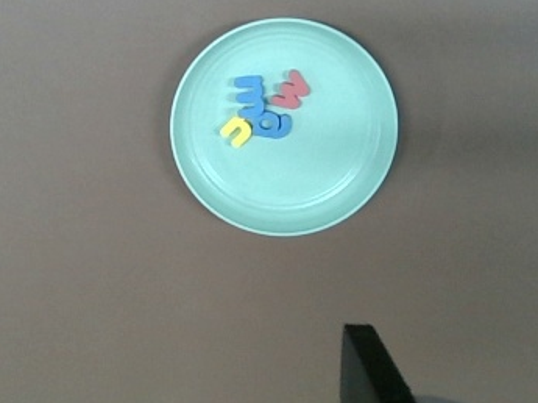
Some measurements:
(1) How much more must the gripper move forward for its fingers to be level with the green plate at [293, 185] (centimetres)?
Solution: 40.0cm
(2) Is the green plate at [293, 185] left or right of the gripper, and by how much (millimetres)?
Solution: 95mm to the right
